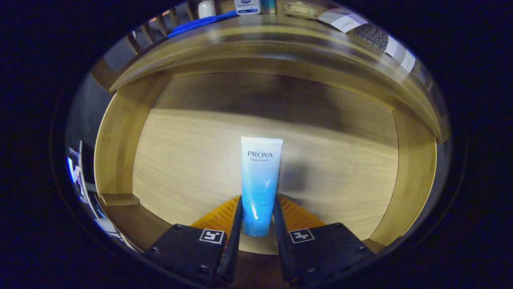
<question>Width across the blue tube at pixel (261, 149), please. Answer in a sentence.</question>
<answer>It's about 3.2cm across.</answer>
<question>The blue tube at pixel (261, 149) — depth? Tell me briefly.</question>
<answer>Depth: 10.8cm.</answer>
